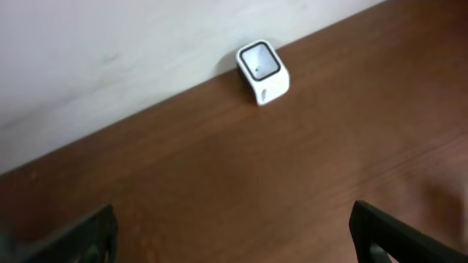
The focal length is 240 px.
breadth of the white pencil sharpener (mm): 92
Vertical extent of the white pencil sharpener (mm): 90
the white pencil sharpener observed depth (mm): 535
